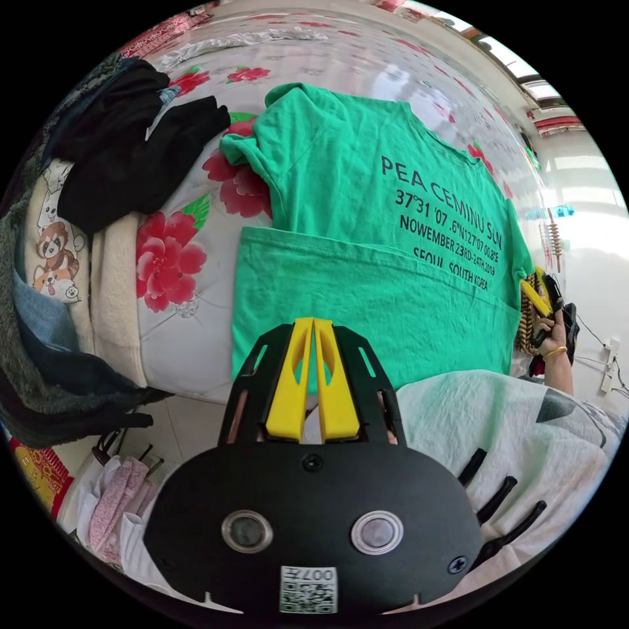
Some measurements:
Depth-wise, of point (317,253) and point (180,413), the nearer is point (317,253).
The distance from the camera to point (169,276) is 18.1 centimetres.
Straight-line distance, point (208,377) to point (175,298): 10.8 centimetres.
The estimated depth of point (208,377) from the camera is 20.9 centimetres.
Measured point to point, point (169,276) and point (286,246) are 15.2 centimetres apart.
